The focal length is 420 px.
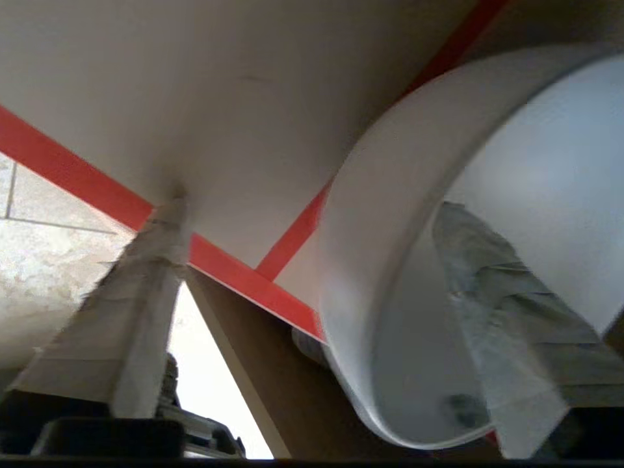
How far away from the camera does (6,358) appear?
614mm

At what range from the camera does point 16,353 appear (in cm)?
61.8

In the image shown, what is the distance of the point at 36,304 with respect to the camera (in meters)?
0.603

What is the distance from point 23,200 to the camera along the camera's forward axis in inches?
21.10

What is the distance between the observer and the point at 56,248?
1.920 ft

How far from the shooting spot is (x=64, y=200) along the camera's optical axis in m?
0.566

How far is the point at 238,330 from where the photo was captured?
17.63 inches

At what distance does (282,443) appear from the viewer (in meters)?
0.323

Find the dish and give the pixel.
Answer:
[382, 260]

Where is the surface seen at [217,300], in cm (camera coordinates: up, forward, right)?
(-7.7, 48.2, -11.1)
